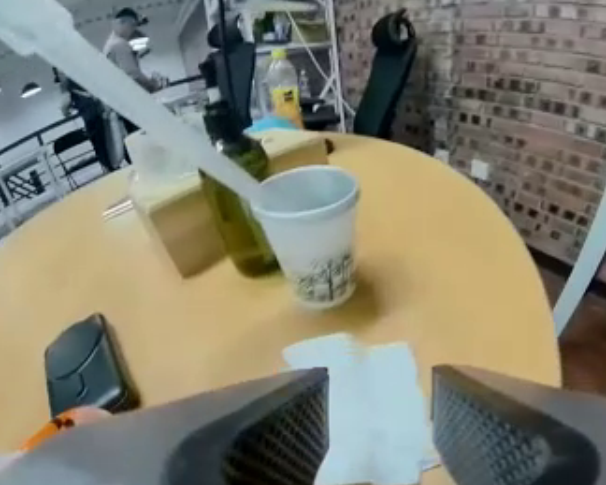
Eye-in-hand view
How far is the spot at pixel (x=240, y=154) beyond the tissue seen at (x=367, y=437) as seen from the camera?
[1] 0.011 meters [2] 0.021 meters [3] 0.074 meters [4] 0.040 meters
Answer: 3
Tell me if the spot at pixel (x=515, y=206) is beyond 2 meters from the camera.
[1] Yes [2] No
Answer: 2
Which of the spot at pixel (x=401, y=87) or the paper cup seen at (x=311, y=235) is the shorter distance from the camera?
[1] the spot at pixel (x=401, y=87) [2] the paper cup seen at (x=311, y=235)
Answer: 2
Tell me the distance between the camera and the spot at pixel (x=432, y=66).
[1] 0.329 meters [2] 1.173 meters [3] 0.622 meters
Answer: 2
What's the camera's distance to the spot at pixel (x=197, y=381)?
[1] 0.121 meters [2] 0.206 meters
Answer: 2
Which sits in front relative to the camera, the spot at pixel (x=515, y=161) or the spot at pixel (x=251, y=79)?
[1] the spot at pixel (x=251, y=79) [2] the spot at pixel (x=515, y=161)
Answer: 2
